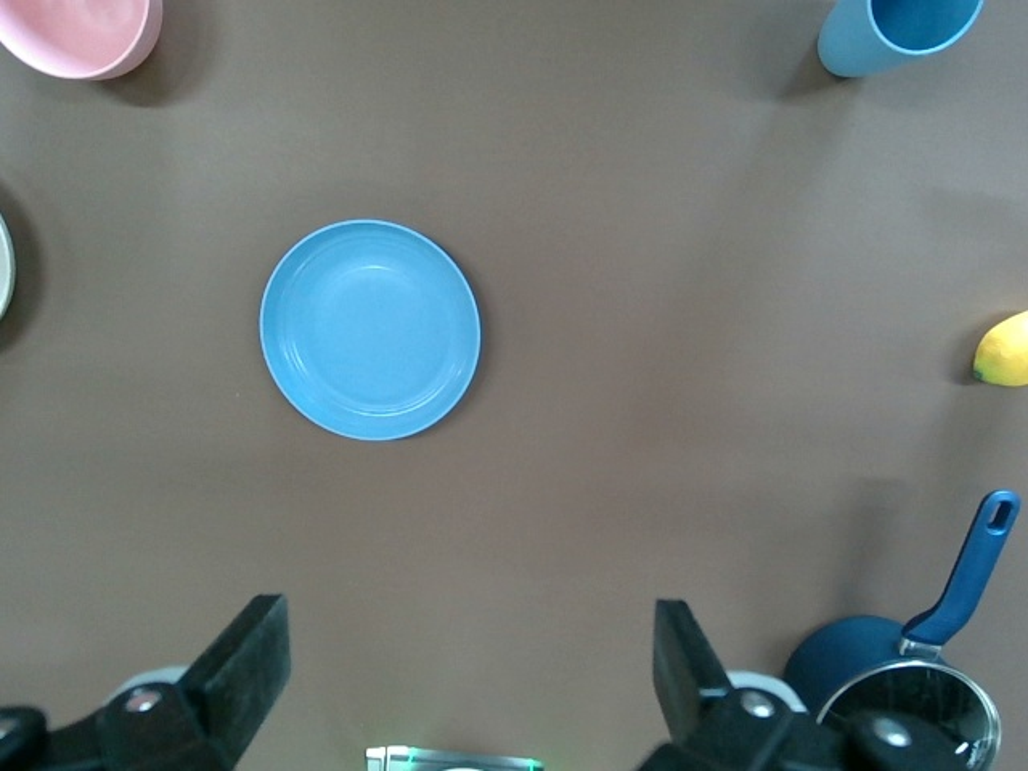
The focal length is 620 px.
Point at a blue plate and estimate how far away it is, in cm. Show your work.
Position in the image: (370, 314)
Edges: (370, 220), (370, 439)
Span in pixels = 439 - 220 = 219 px
Physical span ~ 20.1 cm
Depth = focal length * physical span / span in pixels = 620 * 20.1 / 219 = 56.9 cm
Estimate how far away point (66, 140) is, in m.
0.552
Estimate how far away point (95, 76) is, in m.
0.499
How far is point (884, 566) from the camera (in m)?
0.623
